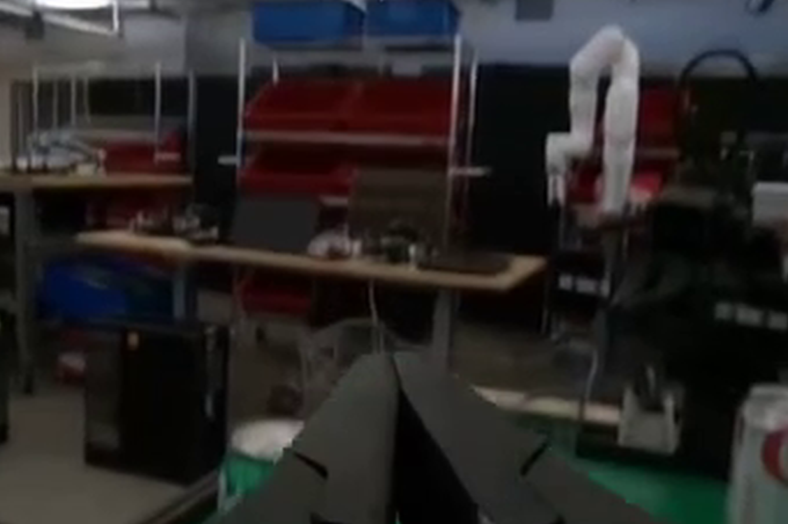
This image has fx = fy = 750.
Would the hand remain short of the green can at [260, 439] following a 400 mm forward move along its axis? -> no
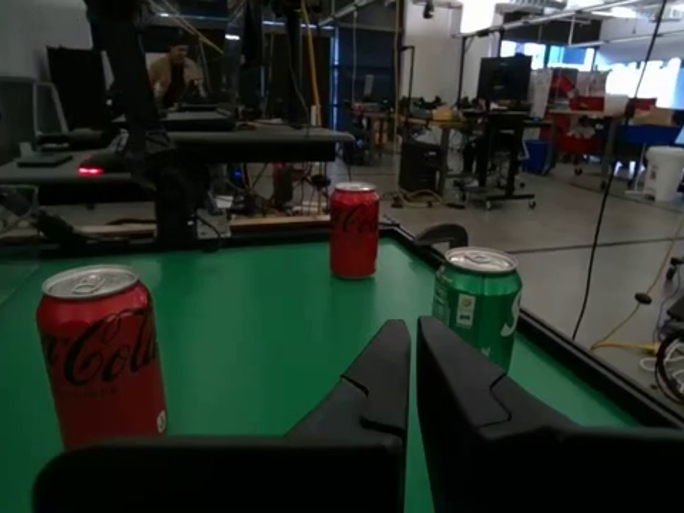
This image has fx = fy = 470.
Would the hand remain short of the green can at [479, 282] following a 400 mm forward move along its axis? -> no
